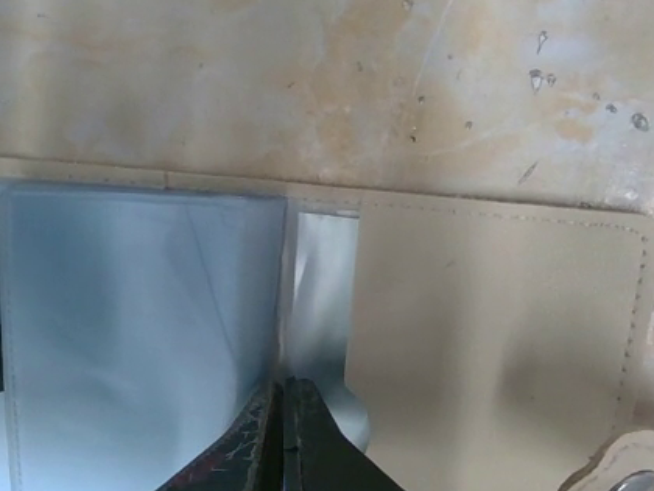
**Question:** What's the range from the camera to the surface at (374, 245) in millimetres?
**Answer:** 144 millimetres

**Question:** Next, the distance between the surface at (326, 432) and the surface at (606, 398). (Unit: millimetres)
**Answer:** 67 millimetres

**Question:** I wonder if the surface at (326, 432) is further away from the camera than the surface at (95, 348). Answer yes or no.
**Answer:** No

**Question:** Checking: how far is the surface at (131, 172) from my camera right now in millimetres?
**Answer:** 153 millimetres

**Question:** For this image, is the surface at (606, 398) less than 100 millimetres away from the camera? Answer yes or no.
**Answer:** No

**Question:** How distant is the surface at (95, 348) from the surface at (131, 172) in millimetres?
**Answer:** 40 millimetres

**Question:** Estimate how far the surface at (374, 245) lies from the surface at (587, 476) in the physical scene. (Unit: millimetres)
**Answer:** 65 millimetres

